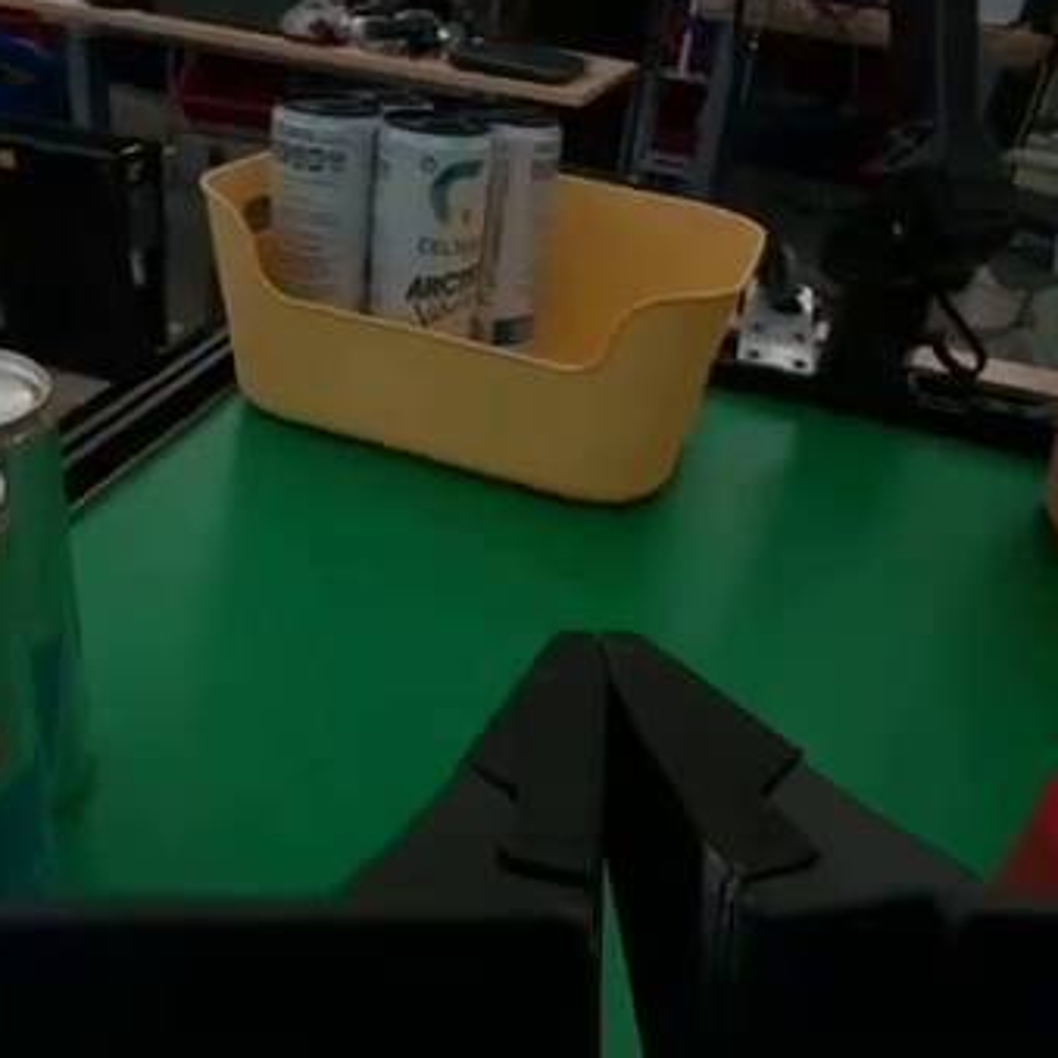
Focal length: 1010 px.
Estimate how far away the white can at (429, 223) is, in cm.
51.4
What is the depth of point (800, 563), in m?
0.49
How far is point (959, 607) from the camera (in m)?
0.47
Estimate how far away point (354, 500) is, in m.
0.49
